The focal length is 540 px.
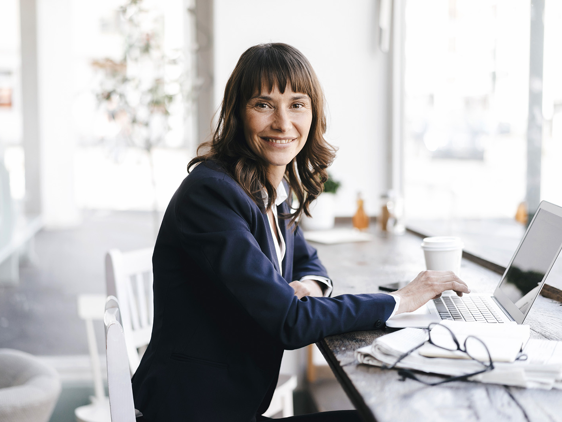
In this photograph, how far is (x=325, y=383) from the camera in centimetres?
255

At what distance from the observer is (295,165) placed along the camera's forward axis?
5.14 feet

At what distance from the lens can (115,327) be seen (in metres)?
0.99

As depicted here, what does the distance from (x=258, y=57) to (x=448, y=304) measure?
725mm

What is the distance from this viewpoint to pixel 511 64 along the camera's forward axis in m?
2.68

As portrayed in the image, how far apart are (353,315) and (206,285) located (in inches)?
12.2

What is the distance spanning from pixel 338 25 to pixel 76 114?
1433 millimetres

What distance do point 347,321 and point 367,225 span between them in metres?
1.60

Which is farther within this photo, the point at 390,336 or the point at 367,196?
the point at 367,196

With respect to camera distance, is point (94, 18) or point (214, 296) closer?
point (214, 296)

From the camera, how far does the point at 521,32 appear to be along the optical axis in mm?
2166

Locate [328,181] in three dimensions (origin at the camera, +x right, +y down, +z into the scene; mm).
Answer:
(241, -147, 2737)

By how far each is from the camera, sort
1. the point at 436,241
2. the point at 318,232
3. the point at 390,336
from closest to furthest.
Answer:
the point at 390,336 → the point at 436,241 → the point at 318,232

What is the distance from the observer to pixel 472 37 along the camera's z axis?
294 centimetres

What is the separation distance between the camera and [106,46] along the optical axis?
270 cm

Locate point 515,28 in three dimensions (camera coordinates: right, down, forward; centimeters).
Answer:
(105, -82, 242)

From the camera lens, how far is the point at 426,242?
1473mm

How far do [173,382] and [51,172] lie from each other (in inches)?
80.6

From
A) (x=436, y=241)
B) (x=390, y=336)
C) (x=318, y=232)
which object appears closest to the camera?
(x=390, y=336)

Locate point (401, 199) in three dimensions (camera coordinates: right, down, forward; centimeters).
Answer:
(58, -5, 260)

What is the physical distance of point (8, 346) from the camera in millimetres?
2760

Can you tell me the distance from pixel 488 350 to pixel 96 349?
1916 millimetres
